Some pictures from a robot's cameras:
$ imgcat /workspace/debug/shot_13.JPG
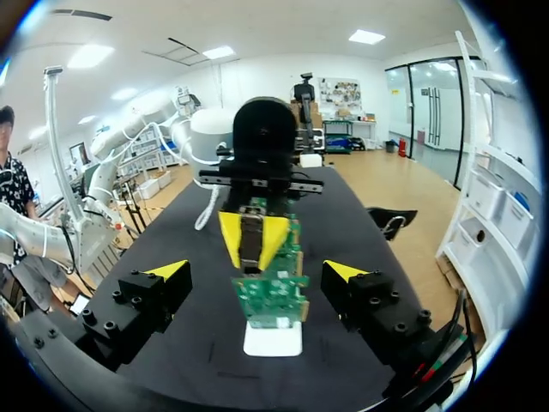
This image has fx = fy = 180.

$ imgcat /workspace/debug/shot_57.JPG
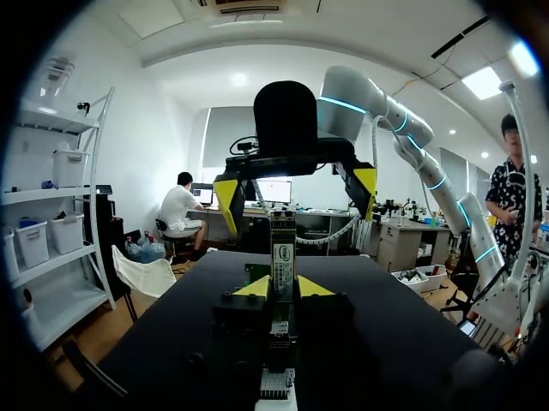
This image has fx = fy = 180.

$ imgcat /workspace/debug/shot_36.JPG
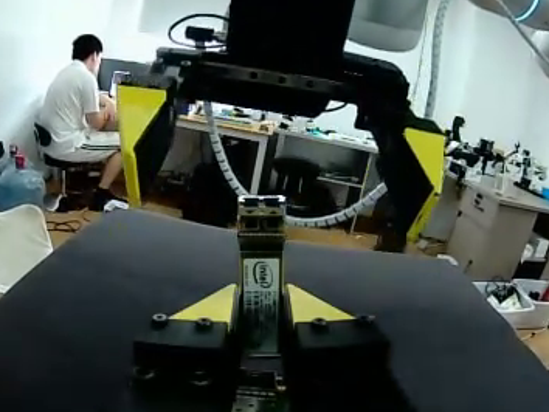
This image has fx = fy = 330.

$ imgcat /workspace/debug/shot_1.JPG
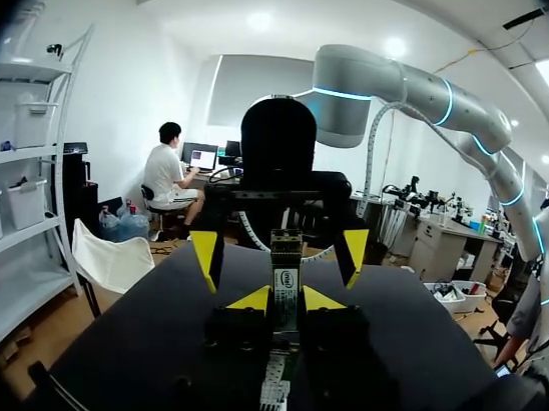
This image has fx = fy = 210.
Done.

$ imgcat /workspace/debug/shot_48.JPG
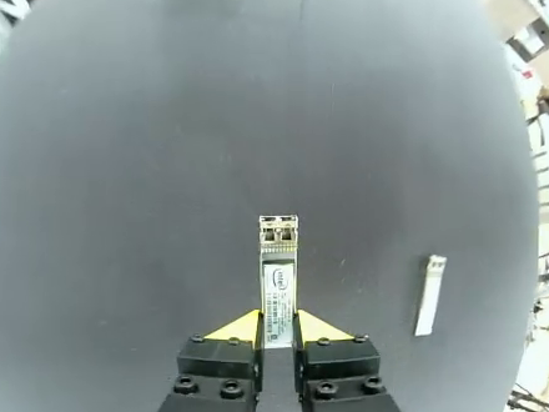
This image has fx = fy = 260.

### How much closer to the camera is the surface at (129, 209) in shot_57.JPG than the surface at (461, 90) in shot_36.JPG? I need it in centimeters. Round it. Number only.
83

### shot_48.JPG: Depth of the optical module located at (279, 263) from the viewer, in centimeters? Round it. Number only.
11

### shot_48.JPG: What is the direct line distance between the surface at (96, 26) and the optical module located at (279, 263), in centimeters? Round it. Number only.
25

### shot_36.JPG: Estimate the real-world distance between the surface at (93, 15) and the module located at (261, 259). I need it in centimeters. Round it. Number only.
326

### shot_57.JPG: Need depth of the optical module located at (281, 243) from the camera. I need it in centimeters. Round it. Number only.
11

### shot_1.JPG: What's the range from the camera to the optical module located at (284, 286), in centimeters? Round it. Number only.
10

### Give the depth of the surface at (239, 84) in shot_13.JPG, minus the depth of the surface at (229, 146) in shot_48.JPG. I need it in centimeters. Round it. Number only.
347

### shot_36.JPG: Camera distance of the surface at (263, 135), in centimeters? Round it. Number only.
212

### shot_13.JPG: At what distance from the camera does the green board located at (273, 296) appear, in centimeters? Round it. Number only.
15

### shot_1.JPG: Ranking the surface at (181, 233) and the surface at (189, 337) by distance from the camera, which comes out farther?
surface at (181, 233)

